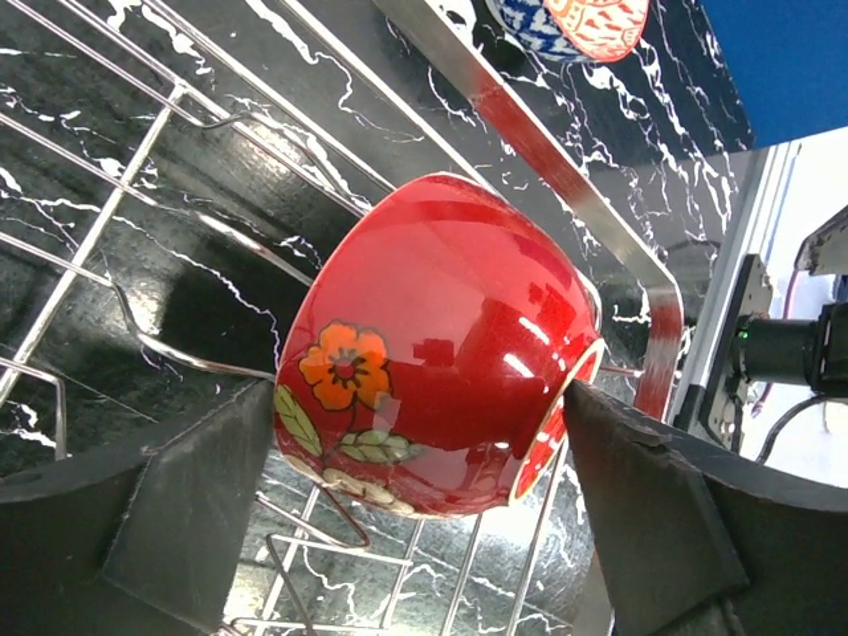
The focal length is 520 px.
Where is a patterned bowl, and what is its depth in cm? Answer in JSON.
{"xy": [602, 29], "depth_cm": 30.1}
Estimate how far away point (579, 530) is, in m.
0.115
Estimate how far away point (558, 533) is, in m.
0.347
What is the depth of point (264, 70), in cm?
21.3
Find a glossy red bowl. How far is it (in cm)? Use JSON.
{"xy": [443, 331], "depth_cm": 11.6}
